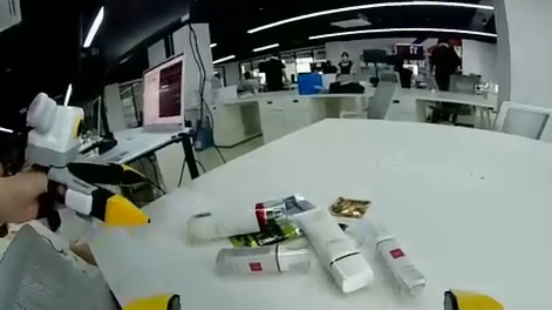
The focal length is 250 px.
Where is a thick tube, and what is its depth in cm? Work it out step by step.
Position in the image: (332, 248)
Edges: (318, 258), (349, 237)
Span in pixels = √((349 - 318)² + (258 - 237)²) = 37 px
Actual span ≈ 4.8 cm
Distance from the camera = focal length · actual span / span in pixels = 250 · 4.8 / 37 = 32.4 cm
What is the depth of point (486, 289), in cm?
22.6
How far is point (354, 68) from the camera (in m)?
5.280
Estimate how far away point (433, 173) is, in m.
0.537
